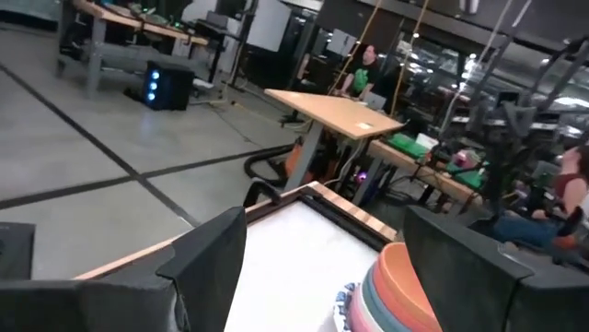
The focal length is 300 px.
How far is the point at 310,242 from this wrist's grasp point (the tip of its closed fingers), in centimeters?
63.5

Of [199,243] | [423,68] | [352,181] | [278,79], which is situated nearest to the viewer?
[199,243]

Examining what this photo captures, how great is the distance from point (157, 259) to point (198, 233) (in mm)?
15

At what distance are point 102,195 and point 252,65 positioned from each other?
353.2 centimetres

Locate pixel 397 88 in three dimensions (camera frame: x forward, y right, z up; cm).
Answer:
(402.1, 135.5, 109.7)

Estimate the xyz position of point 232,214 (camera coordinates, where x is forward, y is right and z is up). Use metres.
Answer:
(0.097, -0.021, -0.015)

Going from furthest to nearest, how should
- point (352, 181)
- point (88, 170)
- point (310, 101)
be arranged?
point (352, 181) → point (310, 101) → point (88, 170)

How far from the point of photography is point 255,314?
18.77 inches

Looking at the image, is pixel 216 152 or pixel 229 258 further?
pixel 216 152

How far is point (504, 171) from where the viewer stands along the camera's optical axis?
2.096ft

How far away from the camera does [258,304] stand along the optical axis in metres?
0.496

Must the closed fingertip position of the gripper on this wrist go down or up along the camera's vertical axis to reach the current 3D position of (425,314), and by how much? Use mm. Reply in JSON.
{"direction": "down", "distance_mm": 162}

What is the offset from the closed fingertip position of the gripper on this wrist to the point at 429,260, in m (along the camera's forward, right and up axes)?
(-0.021, 0.029, -0.008)

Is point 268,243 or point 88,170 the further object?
point 88,170

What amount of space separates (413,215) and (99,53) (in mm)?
3780

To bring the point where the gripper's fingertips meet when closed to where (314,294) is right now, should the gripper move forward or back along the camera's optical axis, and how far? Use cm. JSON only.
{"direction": "forward", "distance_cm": 45.8}

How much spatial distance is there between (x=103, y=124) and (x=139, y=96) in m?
1.030

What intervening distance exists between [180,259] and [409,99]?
439.8 cm

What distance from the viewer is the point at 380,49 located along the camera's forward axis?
402.0 centimetres

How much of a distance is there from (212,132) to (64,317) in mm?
3853

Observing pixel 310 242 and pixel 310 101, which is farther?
pixel 310 101

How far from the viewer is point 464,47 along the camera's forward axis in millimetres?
3798

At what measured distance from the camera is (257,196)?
80.6cm

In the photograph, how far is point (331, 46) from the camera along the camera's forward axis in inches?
165.56

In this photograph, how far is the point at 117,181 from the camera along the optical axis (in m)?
2.077

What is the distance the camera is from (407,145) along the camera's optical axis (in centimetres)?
254.6

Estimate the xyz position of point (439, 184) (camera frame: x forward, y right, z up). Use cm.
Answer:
(203.3, 97.6, -10.7)
